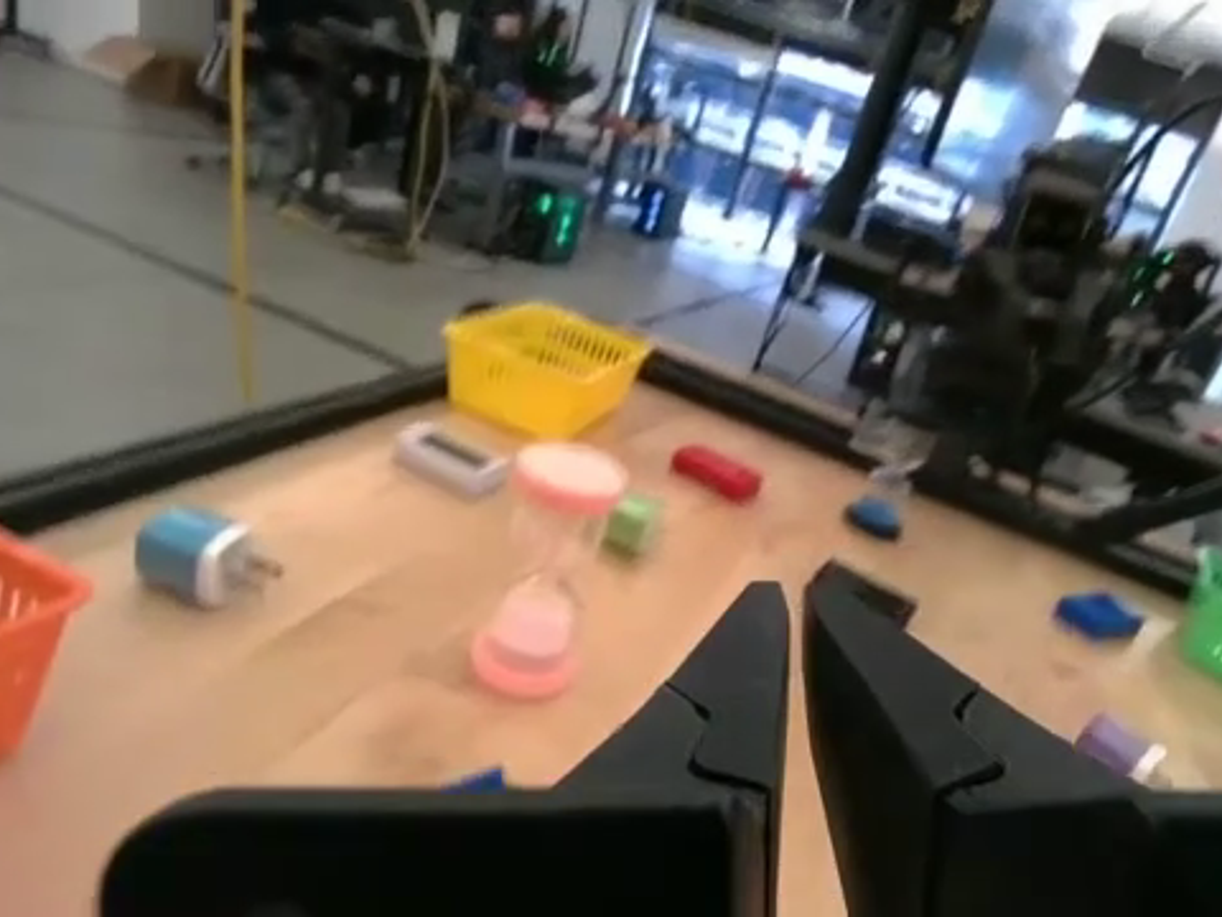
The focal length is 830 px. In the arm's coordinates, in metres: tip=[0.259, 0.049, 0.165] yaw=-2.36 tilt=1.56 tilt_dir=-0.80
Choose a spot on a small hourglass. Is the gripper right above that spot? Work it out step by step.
Small hourglass: pixel (566, 475)
Where the gripper would land: below the picture
Error right in the picture ≈ -0.046 m
Error up in the picture ≈ 0.199 m
Picture right, in the arm's axes = (cos(yaw), sin(yaw)) = (cos(-2.36), sin(-2.36)) = (-0.710, -0.704)
Picture up, in the arm's axes = (-sin(yaw), cos(yaw)) = (0.704, -0.710)
Move = error right × picture right + error up × picture up = -0.046 × (-0.710, -0.704) + 0.199 × (0.704, -0.710) = (0.173, -0.109) m
Target = tip + move = (0.259, 0.049) + (0.173, -0.109) = (0.432, -0.060) m
Distance to move = √(0.173² + (-0.109)²) = 0.204 m
Lined up (within 0.02 m)? 0.204 ≥ 0.02, so no
